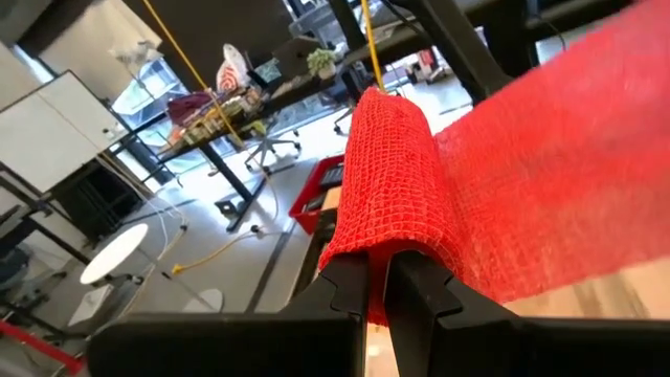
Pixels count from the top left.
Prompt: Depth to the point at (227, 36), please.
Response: 312.5 centimetres.

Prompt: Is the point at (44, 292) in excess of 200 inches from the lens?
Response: Nope.

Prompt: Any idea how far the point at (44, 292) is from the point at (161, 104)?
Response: 234.5 centimetres.

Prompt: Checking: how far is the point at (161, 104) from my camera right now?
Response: 371.9 centimetres.

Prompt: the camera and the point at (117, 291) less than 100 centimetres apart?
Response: Nope.

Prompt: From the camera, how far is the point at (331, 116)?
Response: 347.9 centimetres.

